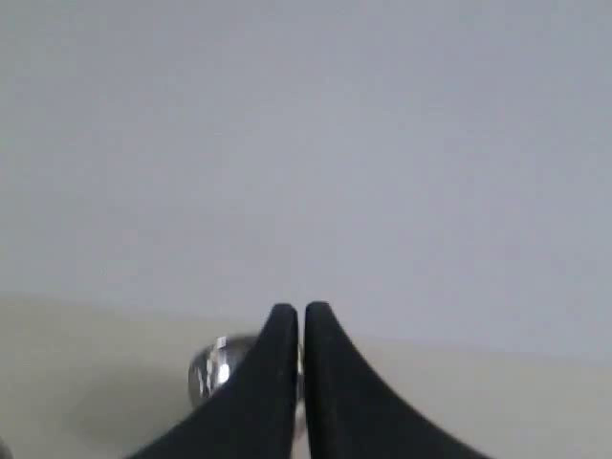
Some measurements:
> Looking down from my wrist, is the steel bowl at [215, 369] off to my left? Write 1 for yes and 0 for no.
1
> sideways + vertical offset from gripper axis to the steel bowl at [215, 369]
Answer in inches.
You'd move 3.6 in left and 10.5 in down.
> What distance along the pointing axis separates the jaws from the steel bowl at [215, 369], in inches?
The steel bowl at [215, 369] is 12.5 in ahead.
